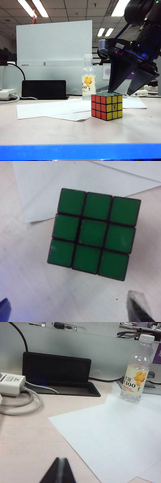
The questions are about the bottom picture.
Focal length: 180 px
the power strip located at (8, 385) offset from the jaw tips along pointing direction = 34 cm
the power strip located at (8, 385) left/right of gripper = Left
